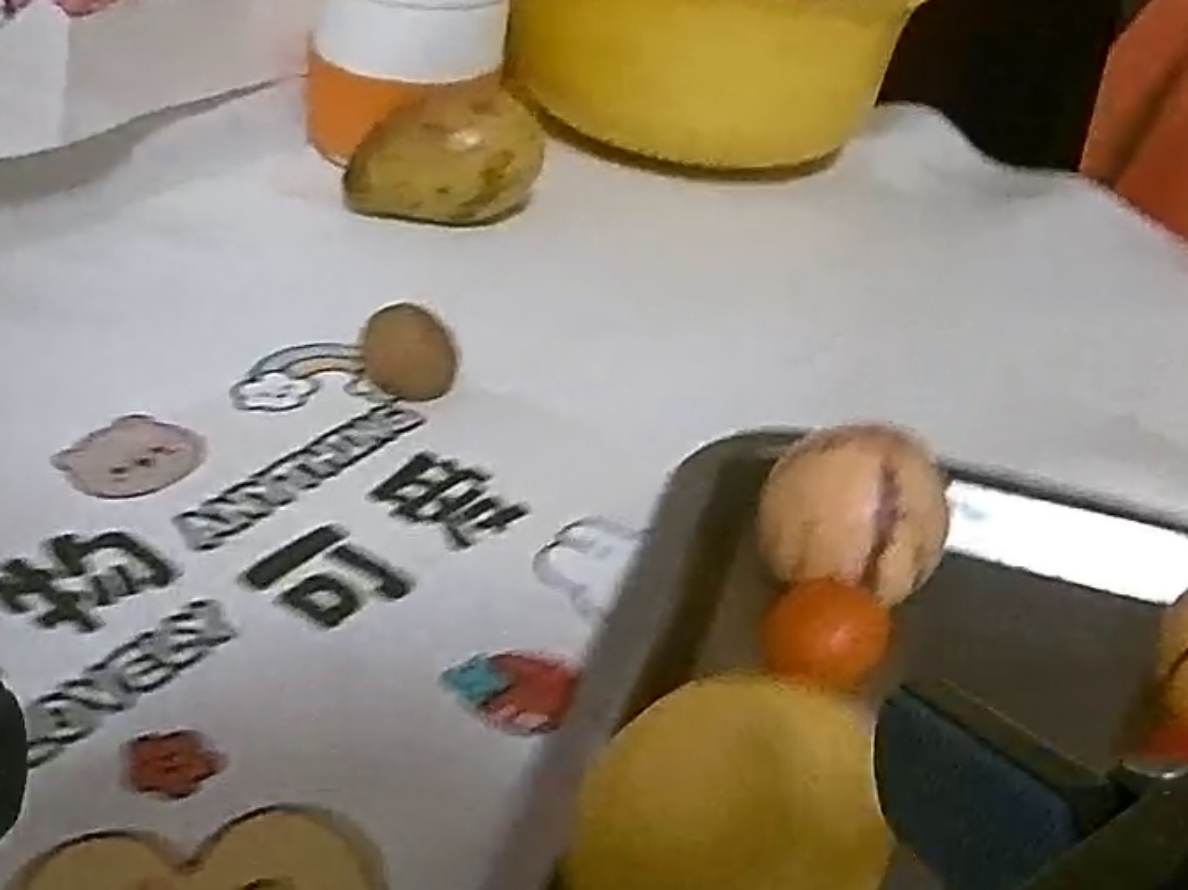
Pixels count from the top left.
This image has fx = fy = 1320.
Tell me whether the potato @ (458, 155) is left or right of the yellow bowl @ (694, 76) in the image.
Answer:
left
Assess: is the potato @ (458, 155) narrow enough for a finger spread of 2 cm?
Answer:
no
